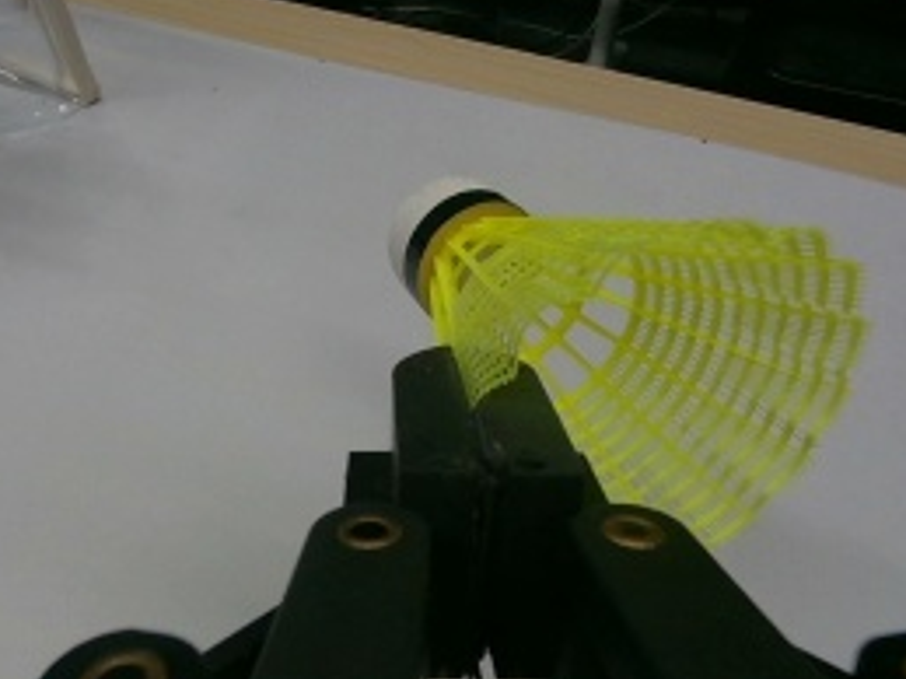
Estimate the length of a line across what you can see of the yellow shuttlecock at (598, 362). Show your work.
Actual size ≈ 6.5 cm
Endpoints: (438, 340), (844, 396)
Size in the image = √((844 − 438)² + (396 − 340)²) = 410 px
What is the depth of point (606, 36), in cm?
152.8
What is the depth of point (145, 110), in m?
0.370
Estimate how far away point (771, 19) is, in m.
0.918
